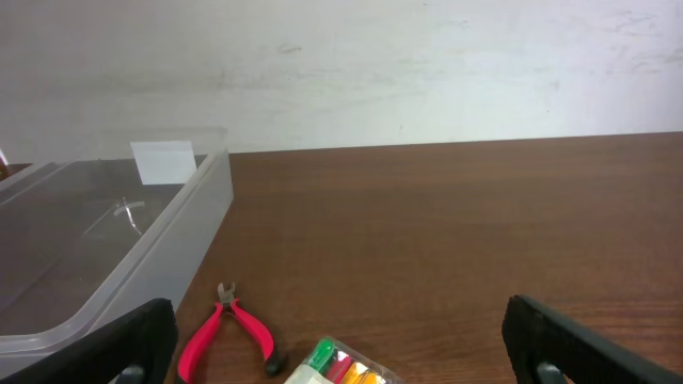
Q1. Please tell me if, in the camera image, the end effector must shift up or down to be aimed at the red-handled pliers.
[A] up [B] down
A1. [B] down

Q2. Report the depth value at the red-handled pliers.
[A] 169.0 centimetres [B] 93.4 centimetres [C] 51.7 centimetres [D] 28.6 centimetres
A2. [D] 28.6 centimetres

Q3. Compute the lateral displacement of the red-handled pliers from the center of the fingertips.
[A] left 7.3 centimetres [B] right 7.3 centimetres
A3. [A] left 7.3 centimetres

